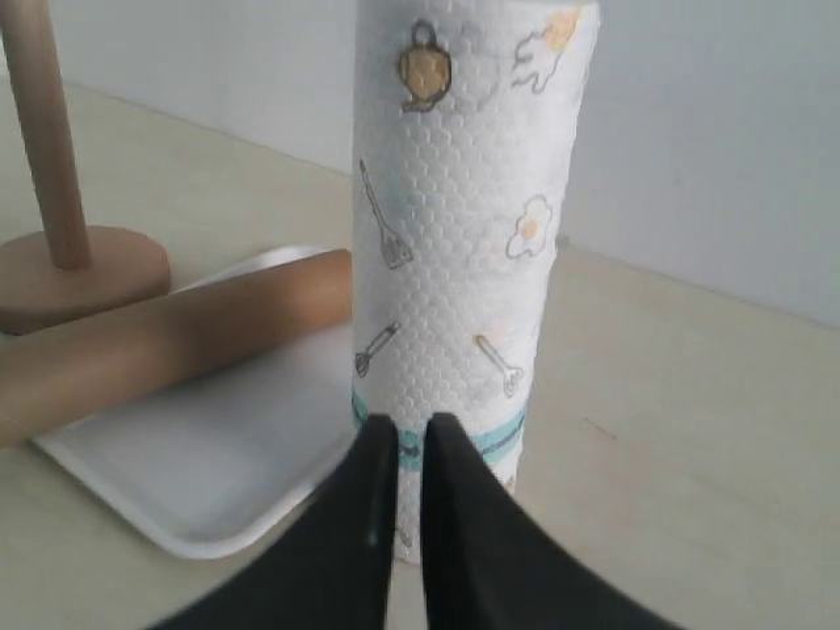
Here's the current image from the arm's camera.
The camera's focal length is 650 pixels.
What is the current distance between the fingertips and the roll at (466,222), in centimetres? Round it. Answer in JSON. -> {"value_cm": 11}
